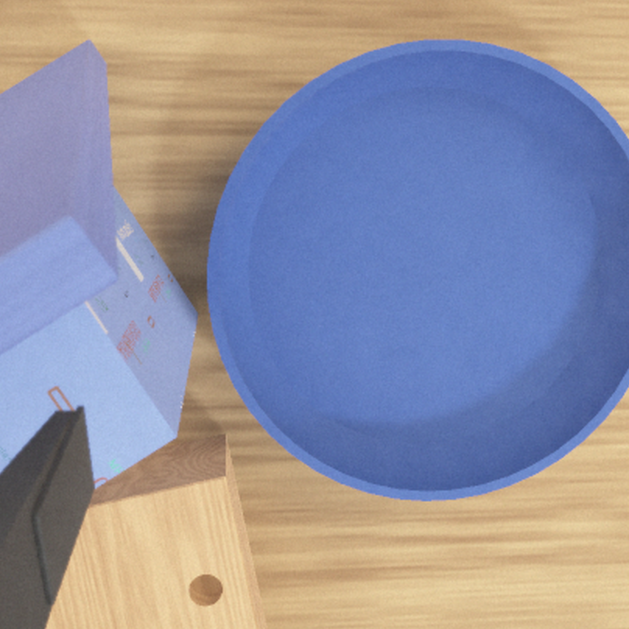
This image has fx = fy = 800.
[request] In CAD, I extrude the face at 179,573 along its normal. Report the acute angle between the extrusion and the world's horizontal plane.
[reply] 90 degrees
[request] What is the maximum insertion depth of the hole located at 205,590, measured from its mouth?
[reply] 0.006 m
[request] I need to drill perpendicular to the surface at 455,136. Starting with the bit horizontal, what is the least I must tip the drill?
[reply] 90 degrees
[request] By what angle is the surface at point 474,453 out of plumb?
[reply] 37 degrees
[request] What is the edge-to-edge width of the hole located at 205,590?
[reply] 0.010 m
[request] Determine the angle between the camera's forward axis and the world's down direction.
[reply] 13 degrees
